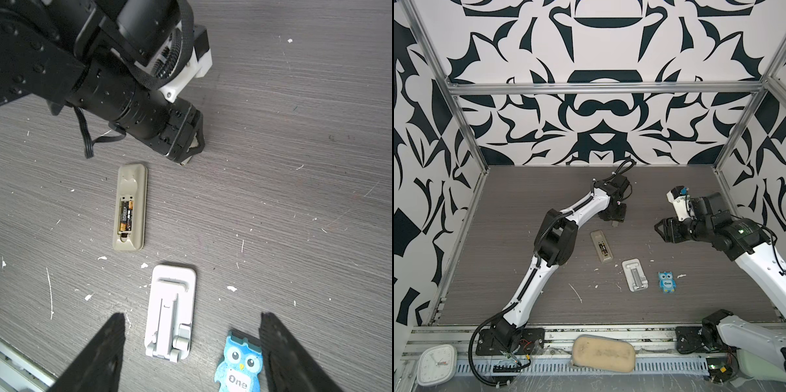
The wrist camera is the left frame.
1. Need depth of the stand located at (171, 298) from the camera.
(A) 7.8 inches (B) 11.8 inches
B
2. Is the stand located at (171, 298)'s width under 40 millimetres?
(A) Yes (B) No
B
